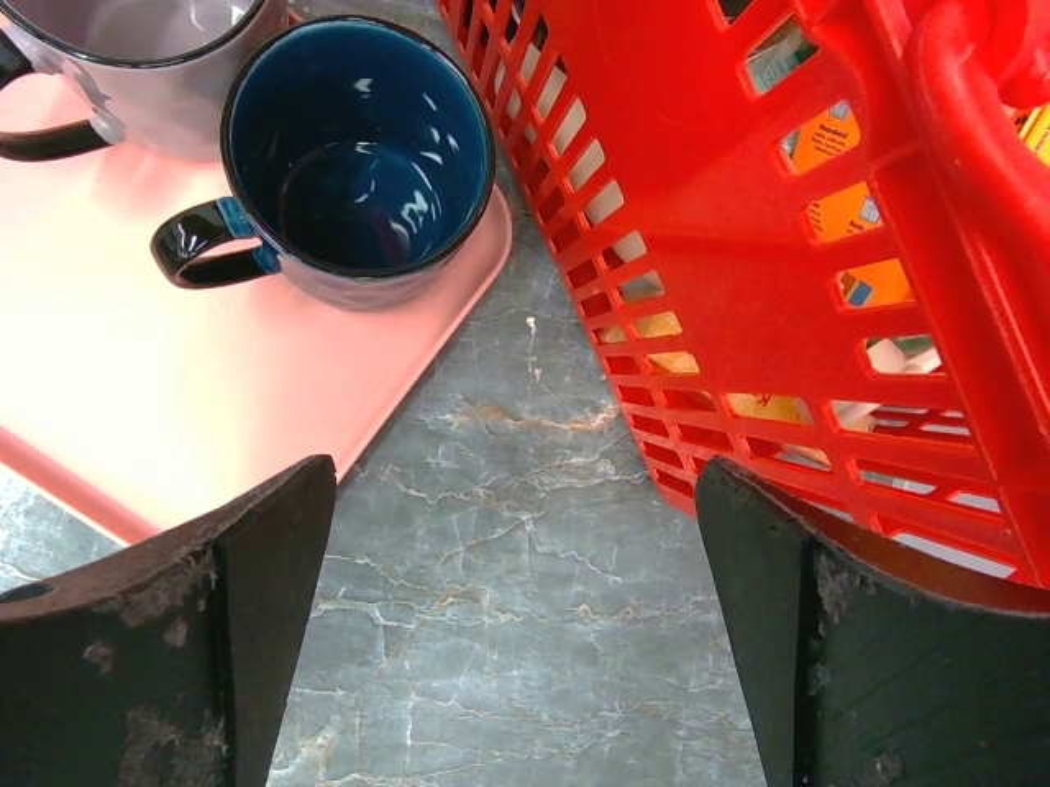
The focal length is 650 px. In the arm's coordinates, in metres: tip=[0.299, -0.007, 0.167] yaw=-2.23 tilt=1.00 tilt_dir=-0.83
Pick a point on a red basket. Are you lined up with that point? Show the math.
Red basket: at (640, 130)
Where the gripper would land if lowered straight down: (430, 463)
Offset right in the picture ~ 0.042 m
Offset up in the picture ~ 0.094 m
Picture right, in the arm's axes = (cos(yaw), sin(yaw)) = (cos(-2.23), sin(-2.23)) = (-0.612, -0.790)
Picture up, in the arm's axes = (-sin(yaw), cos(yaw)) = (0.790, -0.612)
Move = offset right * picture right + offset up * picture up = 0.042 * (-0.612, -0.790) + 0.094 * (0.790, -0.612) = (0.049, -0.091) m
Target = tip + move = (0.299, -0.007) + (0.049, -0.091) = (0.348, -0.098) m
Length of the move = sqrt(0.049**2 + (-0.091)**2) = 0.103 m
Lined up (within 0.02 m)? 0.103 >= 0.02, so no
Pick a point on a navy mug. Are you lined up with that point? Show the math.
Navy mug: at (358, 148)
Where the gripper would land if lowered straight down: (430, 463)
Offset right in the picture ~ -0.034 m
Offset up in the picture ~ 0.139 m
Picture right, in the arm's axes = (cos(yaw), sin(yaw)) = (cos(-2.23), sin(-2.23)) = (-0.612, -0.790)
Picture up, in the arm's axes = (-sin(yaw), cos(yaw)) = (0.790, -0.612)
Move = offset right * picture right + offset up * picture up = -0.034 * (-0.612, -0.790) + 0.139 * (0.790, -0.612) = (0.131, -0.058) m
Target = tip + move = (0.299, -0.007) + (0.131, -0.058) = (0.430, -0.065) m
Length of the move = sqrt(0.131**2 + (-0.058)**2) = 0.143 m
Lined up (within 0.02 m)? 0.143 >= 0.02, so no
